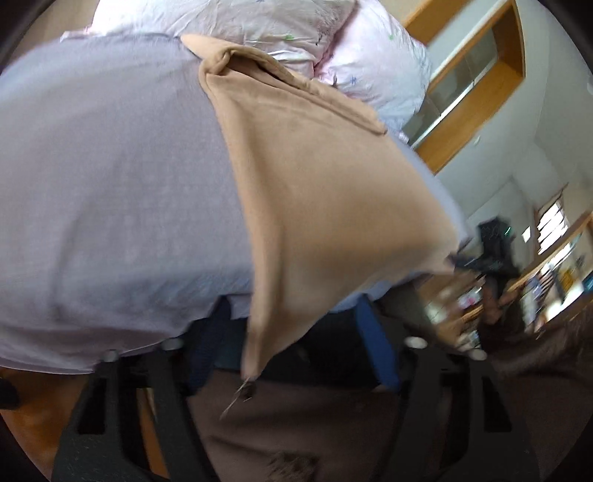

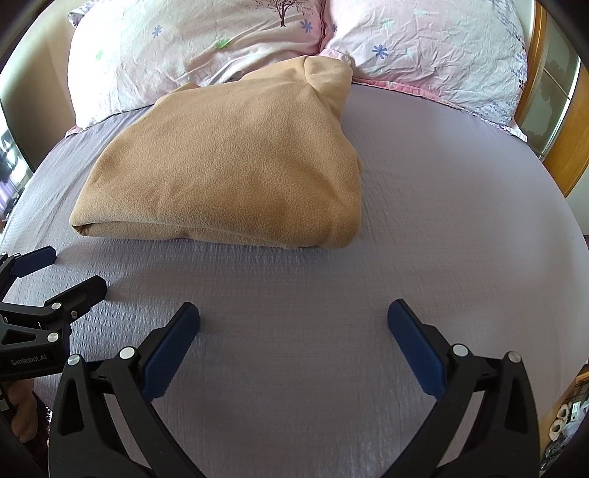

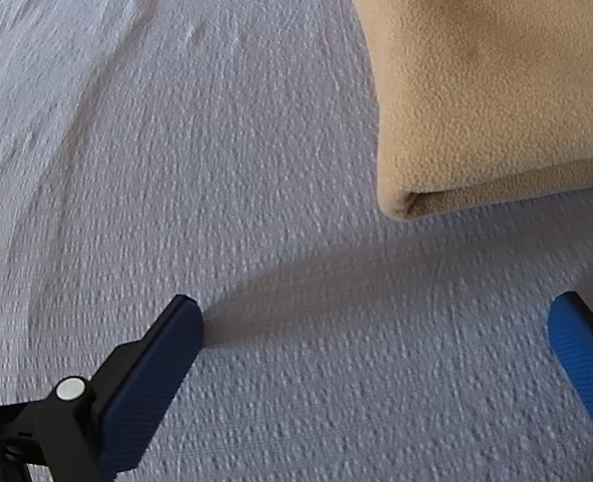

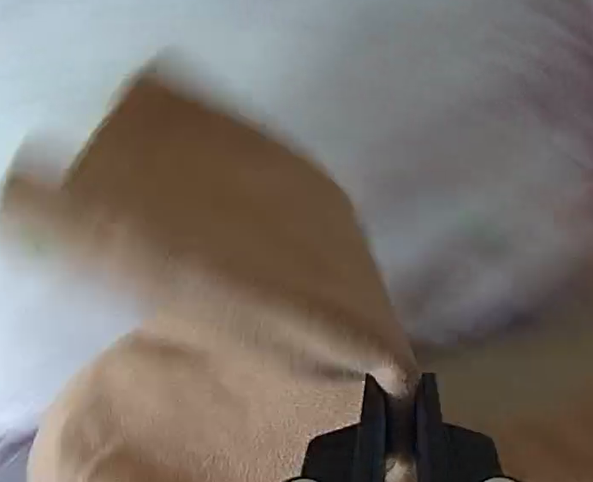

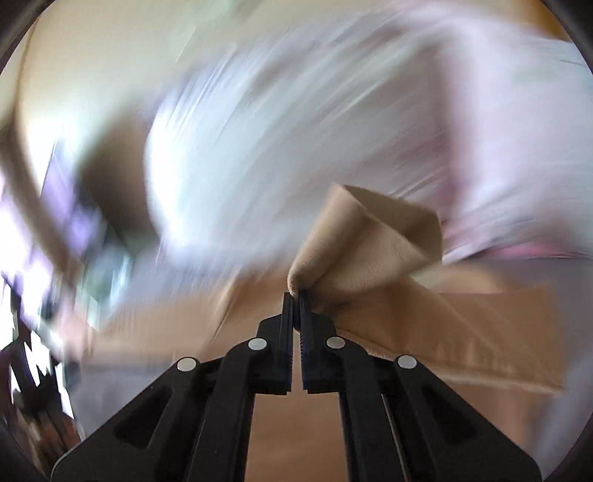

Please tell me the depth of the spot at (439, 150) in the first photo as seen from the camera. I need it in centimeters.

About 160.0 centimetres.

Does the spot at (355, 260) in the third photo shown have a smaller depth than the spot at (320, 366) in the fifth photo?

No.

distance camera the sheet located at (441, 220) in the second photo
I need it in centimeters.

About 13.6 centimetres.

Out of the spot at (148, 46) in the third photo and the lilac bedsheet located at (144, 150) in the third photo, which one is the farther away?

The spot at (148, 46) in the third photo.

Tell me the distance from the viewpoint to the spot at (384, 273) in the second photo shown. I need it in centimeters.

About 12.6 centimetres.

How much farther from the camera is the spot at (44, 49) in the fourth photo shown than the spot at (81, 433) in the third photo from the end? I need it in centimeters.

20.8 centimetres.

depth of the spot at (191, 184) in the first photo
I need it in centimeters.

About 9.5 centimetres.

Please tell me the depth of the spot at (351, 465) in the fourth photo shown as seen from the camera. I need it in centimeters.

About 8.3 centimetres.

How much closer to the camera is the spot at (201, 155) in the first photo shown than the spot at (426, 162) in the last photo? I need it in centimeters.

10.9 centimetres.

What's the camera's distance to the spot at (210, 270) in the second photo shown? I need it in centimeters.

About 12.6 centimetres.

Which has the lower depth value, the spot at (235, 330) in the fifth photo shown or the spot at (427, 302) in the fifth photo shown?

The spot at (427, 302) in the fifth photo shown.

